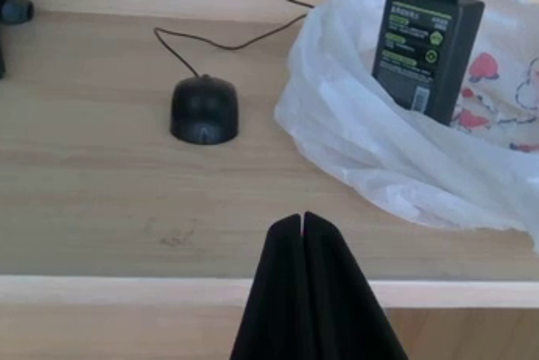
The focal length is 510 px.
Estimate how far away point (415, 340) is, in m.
0.686
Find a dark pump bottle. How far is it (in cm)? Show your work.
Position in the image: (430, 22)
Edge pixels: (382, 21), (472, 47)
Size in pixels = √((472 - 382)² + (47 - 21)²) = 94 px
Physical size ≈ 6.5 cm
Depth = focal length · physical size / size in pixels = 510 · 6.5 / 94 = 35.3 cm
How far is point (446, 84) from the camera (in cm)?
34.9
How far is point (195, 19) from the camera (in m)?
0.579
